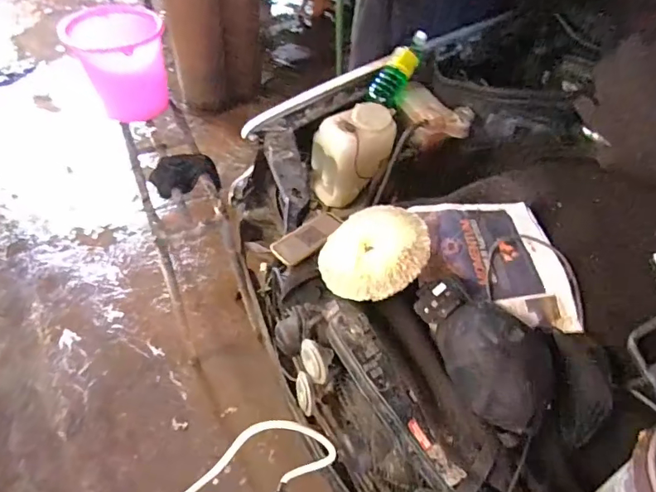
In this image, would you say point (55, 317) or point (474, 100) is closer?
point (474, 100)

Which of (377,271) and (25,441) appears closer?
(377,271)

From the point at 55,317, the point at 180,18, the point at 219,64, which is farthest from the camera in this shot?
the point at 219,64

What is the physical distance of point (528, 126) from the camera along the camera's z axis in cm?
138.4

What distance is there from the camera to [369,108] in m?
1.283

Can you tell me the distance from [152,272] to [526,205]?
1463mm

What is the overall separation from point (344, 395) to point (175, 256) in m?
1.210

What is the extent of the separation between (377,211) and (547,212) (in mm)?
377

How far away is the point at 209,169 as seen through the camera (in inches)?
56.22

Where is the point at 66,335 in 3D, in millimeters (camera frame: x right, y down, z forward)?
(-959, 330, 1724)

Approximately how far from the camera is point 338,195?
1.426 m

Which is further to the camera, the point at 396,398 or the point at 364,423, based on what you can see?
the point at 364,423

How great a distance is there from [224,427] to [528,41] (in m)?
1.577

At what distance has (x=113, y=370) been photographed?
5.389 ft

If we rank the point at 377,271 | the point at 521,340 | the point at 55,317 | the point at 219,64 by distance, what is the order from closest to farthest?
the point at 521,340
the point at 377,271
the point at 55,317
the point at 219,64

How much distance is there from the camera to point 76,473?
1.425 m

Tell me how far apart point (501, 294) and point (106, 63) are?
50.89 inches

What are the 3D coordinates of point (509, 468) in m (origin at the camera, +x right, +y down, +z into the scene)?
(0.284, 0.347, 0.733)

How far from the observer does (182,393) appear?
1.611 meters

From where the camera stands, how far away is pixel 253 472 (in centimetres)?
145.8

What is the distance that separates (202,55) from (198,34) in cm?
11.5

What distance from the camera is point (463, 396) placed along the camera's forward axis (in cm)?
79.1

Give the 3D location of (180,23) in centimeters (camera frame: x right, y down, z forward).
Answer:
(-68.7, -103.9, 219.4)
